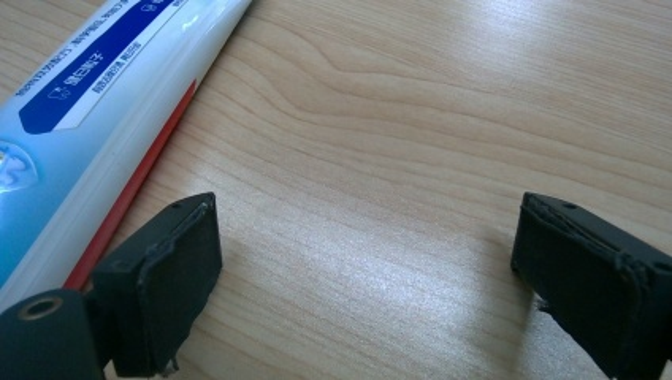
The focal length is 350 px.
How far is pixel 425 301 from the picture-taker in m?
0.097

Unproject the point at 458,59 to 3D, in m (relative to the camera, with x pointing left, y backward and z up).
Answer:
(-0.051, -0.141, 0.054)

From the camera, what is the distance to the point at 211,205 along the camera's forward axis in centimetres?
8.4

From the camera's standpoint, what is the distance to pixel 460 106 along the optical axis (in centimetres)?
12.9

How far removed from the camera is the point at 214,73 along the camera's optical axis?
0.139m

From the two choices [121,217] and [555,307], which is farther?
[121,217]

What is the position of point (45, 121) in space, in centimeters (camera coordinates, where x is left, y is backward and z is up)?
(7.4, -8.7, 1.7)

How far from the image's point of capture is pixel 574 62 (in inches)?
5.49

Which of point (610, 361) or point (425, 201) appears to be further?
point (425, 201)

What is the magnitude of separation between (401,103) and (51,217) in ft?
0.367

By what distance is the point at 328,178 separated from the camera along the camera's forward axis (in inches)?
4.56

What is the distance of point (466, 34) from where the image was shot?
0.485ft

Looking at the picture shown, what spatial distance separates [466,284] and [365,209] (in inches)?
1.45

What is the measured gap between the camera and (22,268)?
0.249 ft

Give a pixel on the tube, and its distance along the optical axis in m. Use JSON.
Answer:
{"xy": [86, 111], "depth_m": 0.092}

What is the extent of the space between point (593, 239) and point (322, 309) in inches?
2.60

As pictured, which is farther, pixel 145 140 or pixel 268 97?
pixel 268 97

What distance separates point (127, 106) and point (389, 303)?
0.094 meters
